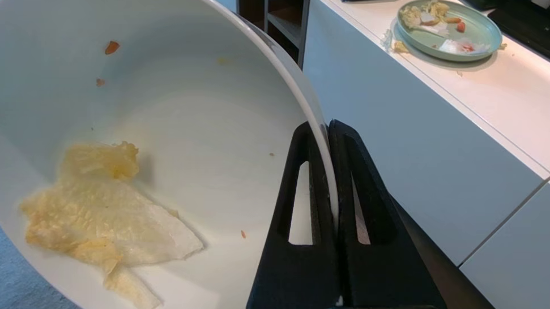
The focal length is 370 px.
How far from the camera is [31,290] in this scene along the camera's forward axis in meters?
0.771

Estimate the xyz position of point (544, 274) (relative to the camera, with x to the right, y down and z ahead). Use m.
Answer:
(0.417, 0.186, 0.547)

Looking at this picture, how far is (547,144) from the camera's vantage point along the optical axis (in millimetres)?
530

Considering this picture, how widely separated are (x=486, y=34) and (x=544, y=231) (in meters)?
0.374

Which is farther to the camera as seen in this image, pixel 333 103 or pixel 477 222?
pixel 333 103

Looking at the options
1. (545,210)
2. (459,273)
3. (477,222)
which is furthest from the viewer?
(459,273)

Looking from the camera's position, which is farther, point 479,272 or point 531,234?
point 479,272

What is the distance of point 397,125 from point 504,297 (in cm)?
36.4

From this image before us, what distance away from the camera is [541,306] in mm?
576

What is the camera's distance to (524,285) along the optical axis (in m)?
0.588

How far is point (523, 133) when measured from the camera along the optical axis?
0.542 m

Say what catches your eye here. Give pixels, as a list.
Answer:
- bowl [159, 137]

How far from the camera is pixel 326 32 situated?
0.788 metres

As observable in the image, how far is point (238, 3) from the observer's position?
115.1 centimetres

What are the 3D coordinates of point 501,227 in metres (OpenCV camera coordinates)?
(0.371, 0.120, 0.581)

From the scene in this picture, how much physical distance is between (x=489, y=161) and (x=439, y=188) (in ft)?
0.438

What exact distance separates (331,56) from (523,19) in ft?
1.317

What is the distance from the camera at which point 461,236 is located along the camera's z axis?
66.8cm
